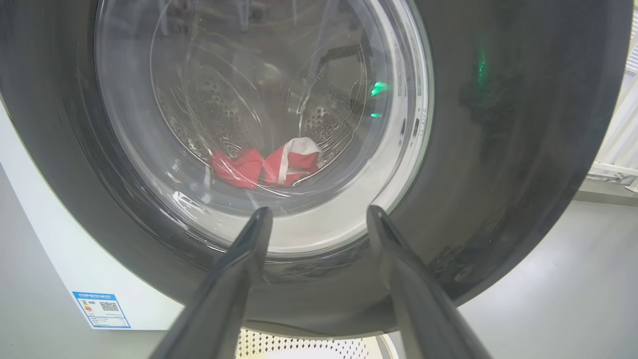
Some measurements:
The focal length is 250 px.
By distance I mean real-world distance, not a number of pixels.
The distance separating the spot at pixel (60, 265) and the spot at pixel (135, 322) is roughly 16.9 cm.
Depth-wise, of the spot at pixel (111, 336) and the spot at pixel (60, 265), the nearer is the spot at pixel (60, 265).
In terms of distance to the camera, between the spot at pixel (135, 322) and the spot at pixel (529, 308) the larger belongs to the spot at pixel (529, 308).
